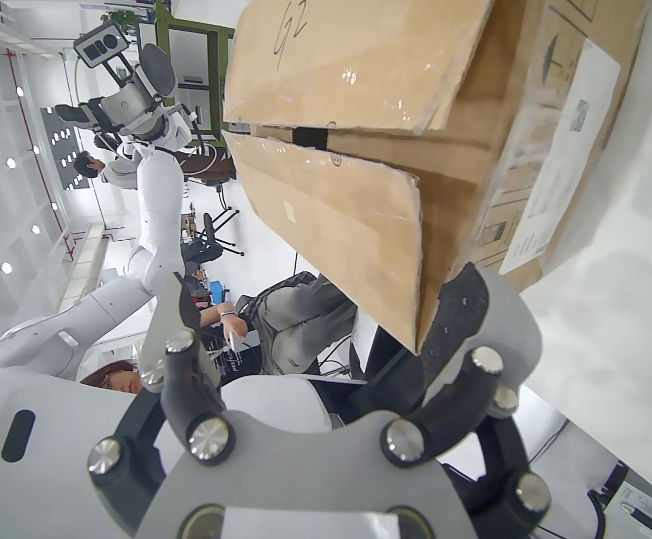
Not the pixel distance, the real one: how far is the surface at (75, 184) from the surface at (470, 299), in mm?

Around 7293 mm, point to point.

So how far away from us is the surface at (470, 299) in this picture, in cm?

It's roughly 8.5 cm from the lens.

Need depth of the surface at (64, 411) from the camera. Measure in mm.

326 mm or so.

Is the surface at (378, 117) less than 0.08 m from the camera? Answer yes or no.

No.

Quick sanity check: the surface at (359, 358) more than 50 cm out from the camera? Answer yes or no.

Yes.

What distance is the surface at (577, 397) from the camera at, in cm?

Somewhere near 22.6 cm.

